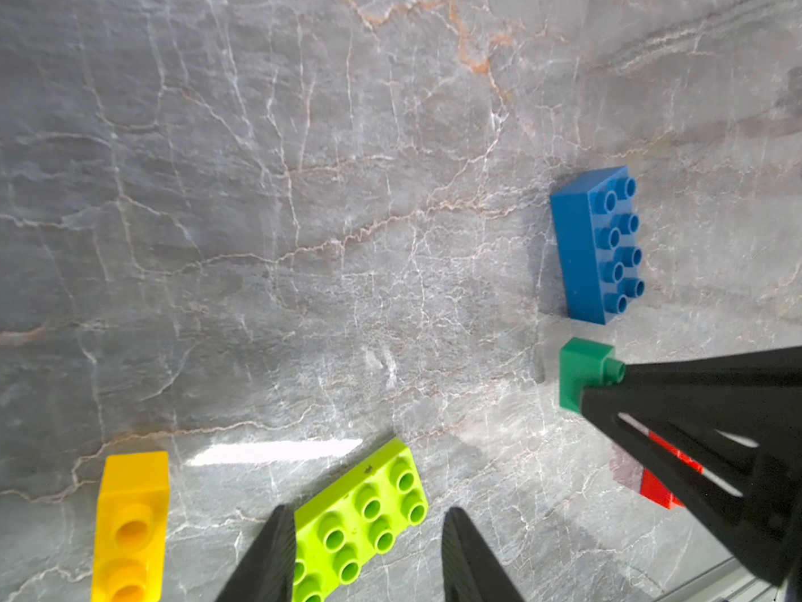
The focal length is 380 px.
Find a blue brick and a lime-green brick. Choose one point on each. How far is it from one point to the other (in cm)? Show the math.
Blue brick: pixel (597, 222), depth ≈ 17.3 cm
Lime-green brick: pixel (351, 521), depth ≈ 14.0 cm
Difference across the image ≈ 15.7 cm
Depth difference = 17.3 - 14.0 = 3.3 cm
Straight-line distance = sqrt(difference across the image^2 + depth difference^2) = sqrt(15.7^2 + 3.3^2) = 16.0 cm
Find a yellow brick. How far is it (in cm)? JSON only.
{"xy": [133, 503], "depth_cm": 9.4}
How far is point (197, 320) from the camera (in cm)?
11.2
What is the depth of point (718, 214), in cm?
26.9
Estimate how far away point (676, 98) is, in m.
0.22
